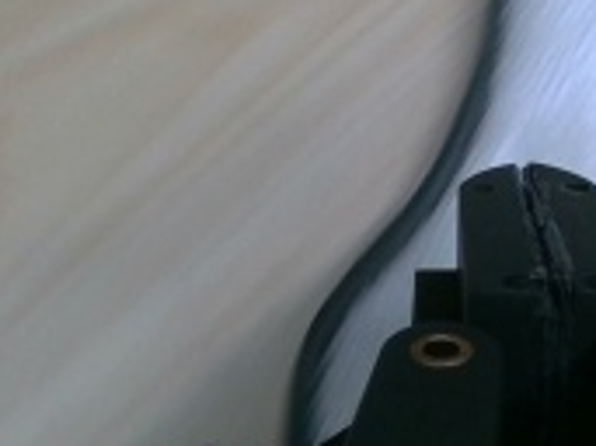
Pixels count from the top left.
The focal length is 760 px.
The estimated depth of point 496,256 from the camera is 85 mm.
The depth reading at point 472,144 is 156 mm.
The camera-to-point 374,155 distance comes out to 157 mm.
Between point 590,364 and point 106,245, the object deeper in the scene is point 106,245.
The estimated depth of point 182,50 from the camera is 170 mm.
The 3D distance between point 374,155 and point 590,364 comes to 88 mm.
